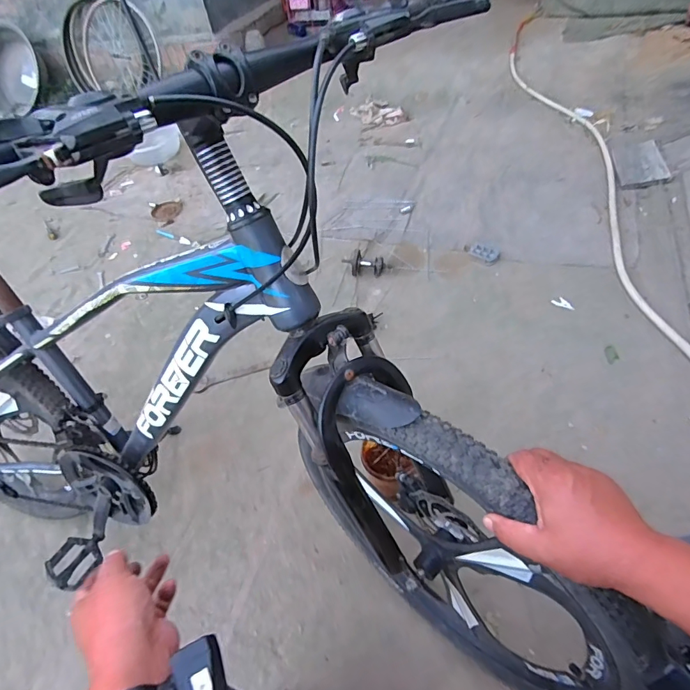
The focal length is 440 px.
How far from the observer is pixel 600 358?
44.08 inches

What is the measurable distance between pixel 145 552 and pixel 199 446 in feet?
0.859

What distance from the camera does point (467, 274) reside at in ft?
4.487

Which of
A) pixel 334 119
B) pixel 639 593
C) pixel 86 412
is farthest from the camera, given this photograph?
pixel 334 119

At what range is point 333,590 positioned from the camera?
2.776ft

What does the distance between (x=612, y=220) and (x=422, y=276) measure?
720mm

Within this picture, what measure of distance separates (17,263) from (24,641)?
4.565 ft

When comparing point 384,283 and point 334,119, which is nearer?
point 384,283

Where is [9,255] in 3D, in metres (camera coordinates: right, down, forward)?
(-1.351, -0.359, 1.757)

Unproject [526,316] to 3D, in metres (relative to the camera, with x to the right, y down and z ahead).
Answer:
(0.524, -0.082, 1.261)

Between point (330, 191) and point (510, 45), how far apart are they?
143.1 cm

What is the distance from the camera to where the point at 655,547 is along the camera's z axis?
325 mm

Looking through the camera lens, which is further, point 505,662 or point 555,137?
point 555,137

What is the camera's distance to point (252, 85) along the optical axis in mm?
344

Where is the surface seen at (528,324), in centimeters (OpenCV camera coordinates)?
(52.1, -5.7, 123.7)

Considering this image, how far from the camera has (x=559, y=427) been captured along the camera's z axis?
100.9 cm

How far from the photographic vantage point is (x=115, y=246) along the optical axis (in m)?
1.725

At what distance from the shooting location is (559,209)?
1.643 metres

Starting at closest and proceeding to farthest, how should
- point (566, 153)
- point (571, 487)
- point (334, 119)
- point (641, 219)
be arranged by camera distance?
point (571, 487) < point (641, 219) < point (566, 153) < point (334, 119)

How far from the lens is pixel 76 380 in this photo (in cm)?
70.9

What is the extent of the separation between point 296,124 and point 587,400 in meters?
1.939

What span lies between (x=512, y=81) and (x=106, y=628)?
2638 mm

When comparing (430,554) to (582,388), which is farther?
(582,388)
